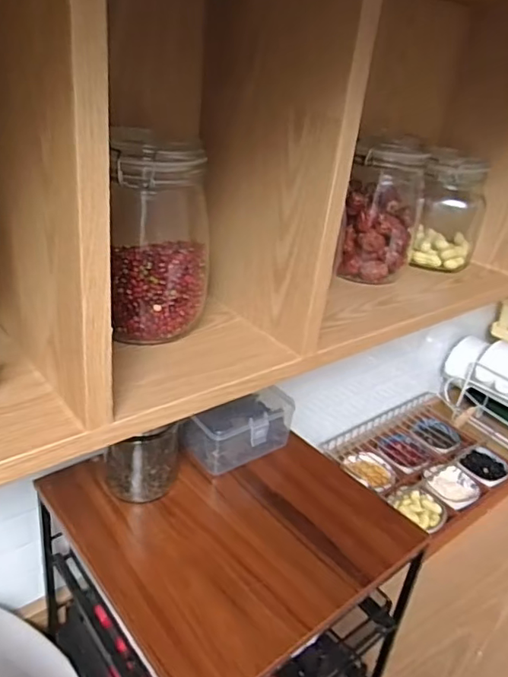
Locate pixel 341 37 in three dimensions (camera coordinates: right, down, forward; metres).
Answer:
(0.060, -0.207, 0.373)

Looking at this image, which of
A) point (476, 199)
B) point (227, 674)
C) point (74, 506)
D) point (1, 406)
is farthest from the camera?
point (476, 199)

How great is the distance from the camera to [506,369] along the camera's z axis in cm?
110.7

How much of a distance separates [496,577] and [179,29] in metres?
0.90

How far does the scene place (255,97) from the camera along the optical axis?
45.3 centimetres

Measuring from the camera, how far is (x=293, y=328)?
0.47 metres

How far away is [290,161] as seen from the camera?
439 mm

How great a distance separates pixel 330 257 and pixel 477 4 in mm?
464

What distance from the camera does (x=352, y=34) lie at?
365 mm

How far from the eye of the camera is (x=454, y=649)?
0.76 meters

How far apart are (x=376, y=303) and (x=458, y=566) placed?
512mm

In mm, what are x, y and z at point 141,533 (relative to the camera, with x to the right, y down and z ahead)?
(-109, 189, 527)

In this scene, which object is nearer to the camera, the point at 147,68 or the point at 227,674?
the point at 227,674

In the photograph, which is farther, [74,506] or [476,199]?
[476,199]

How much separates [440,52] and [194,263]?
477mm

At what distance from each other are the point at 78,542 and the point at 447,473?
2.396ft

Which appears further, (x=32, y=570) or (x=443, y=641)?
(x=443, y=641)

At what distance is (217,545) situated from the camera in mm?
524

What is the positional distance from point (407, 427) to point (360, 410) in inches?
4.63

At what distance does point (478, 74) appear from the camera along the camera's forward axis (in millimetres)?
702

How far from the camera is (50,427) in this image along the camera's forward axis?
14.23 inches

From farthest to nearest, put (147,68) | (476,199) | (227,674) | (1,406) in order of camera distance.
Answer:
(476,199)
(147,68)
(227,674)
(1,406)

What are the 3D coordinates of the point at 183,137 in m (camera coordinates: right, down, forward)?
(-0.068, -0.193, 0.518)
